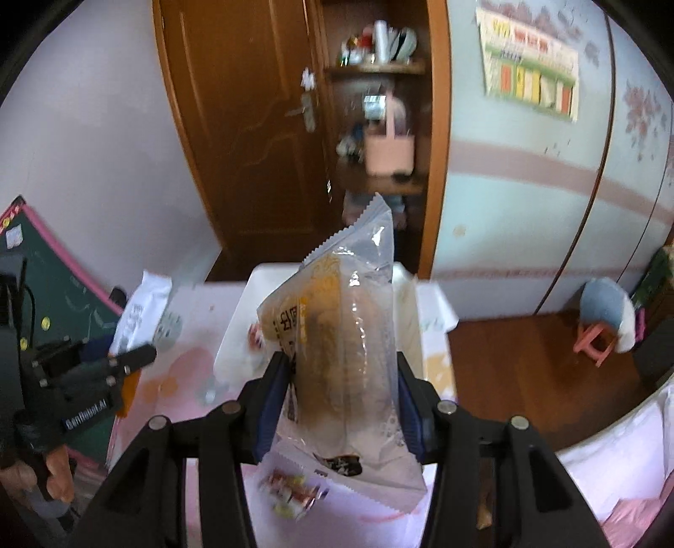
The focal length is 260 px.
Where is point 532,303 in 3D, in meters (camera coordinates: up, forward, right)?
(-0.073, 1.114, 1.068)

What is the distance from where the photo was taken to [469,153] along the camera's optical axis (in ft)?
2.046

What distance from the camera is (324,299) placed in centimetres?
10.4

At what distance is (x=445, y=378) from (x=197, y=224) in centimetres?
159.0

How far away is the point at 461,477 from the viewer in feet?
0.146

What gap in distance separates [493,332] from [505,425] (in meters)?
1.350

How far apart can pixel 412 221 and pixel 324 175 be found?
588mm

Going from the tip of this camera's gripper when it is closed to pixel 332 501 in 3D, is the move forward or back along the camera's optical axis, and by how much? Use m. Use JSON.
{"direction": "forward", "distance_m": 0.148}

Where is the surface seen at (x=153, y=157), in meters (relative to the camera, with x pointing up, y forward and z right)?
(0.687, 0.945, -0.947)

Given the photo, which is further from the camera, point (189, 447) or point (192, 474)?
point (192, 474)

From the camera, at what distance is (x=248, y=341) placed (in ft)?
1.390

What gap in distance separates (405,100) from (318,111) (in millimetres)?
525

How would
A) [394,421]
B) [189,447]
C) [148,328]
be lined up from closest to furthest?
[189,447], [394,421], [148,328]

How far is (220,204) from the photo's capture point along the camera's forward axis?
148.0cm

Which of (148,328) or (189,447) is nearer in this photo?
(189,447)

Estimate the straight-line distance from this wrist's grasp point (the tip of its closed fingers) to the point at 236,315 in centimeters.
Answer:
34.4

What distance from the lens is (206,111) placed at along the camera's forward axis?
3.350 feet

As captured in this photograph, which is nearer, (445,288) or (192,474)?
(192,474)

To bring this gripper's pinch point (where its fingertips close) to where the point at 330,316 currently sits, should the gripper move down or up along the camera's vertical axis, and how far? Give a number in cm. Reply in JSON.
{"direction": "up", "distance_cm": 2.6}

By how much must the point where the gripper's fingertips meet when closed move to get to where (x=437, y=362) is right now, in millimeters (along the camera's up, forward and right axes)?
(-90, 286, 175)

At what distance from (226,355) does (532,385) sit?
1.306 m

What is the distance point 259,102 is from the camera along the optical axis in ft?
3.241

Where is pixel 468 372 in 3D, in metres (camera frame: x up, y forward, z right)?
(-0.382, 1.044, 0.610)

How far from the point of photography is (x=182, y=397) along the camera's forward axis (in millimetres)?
406

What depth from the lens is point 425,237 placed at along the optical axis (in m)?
0.851

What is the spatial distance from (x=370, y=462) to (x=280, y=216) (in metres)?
1.550

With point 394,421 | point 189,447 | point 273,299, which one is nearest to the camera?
point 189,447
